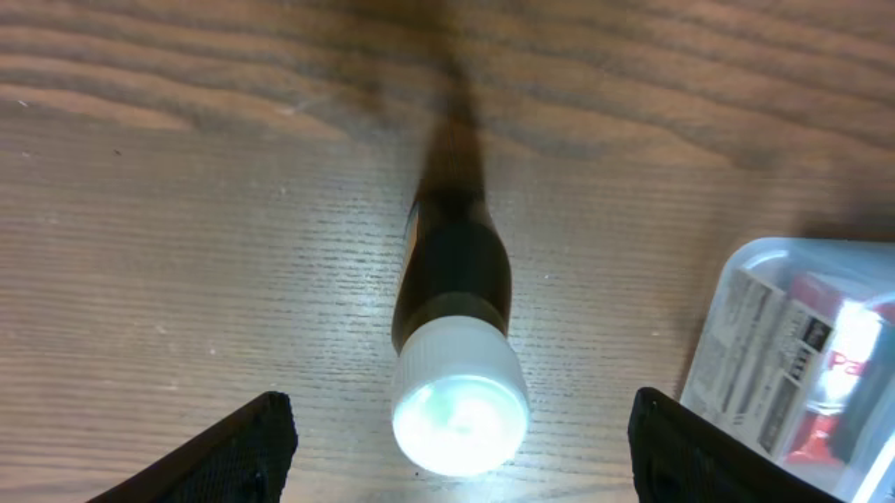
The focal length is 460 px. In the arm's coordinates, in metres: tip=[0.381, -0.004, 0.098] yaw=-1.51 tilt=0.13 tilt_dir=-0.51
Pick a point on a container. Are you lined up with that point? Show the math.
Container: pixel (790, 386)
Where the gripper would land: (445, 413)
Offset right in the image ≈ 0.130 m
Offset up in the image ≈ -0.036 m (as if seen from straight overhead; perspective puts the point's pixel above the landing spot)
Image right, in the arm's axes = (cos(yaw), sin(yaw)) = (cos(-1.51), sin(-1.51)) = (0.061, -0.998)
Image up, in the arm's axes = (-sin(yaw), cos(yaw)) = (0.998, 0.061)
Move = offset right * image right + offset up * image up = 0.130 * (0.061, -0.998) + (-0.036) * (0.998, 0.061) = (-0.028, -0.132) m
Goal = tip + move = (0.381, -0.004) + (-0.028, -0.132) = (0.353, -0.136) m
Distance to move = sqrt((-0.028)^2 + (-0.132)^2) = 0.135 m
Lined up (within 0.02 m)? 0.135 >= 0.02, so no
